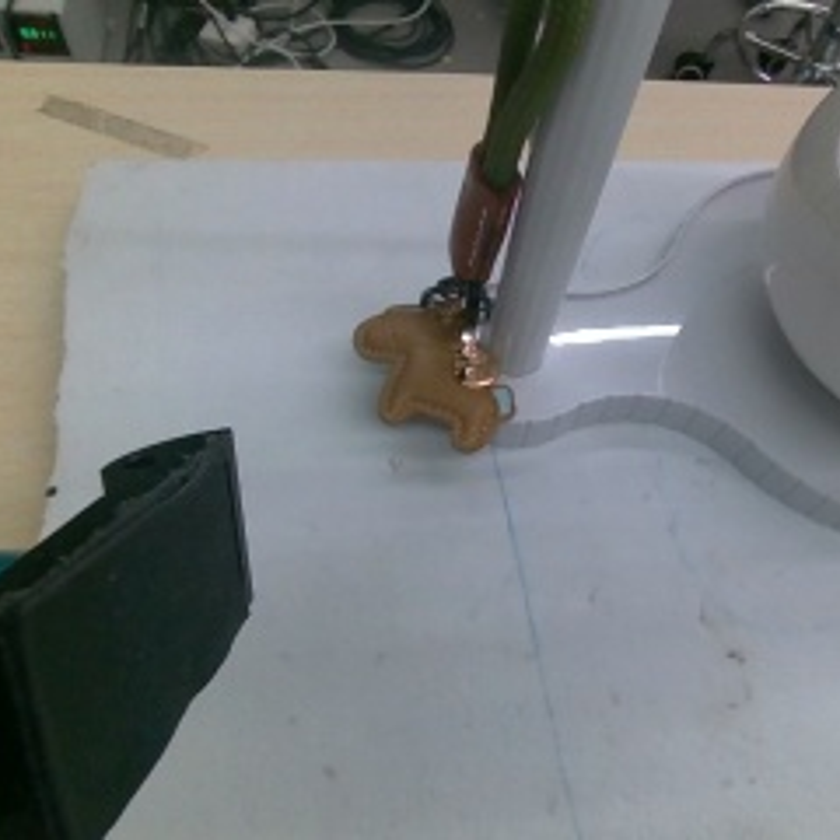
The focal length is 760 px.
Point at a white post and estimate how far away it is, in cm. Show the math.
Pixel: (575, 145)
Edge pixels: (531, 168), (600, 193)
Apparent size = √((600 − 531)² + (193 − 168)²) = 73 px
Physical size ≈ 1.8 cm
Distance from the camera = focal length × physical size / apparent size = 760 × 1.8 / 73 = 18.7 cm
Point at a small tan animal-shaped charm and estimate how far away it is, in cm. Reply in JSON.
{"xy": [411, 341], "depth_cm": 24.2}
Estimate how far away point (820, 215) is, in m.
0.219
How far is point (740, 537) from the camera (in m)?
0.252
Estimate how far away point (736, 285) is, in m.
0.290
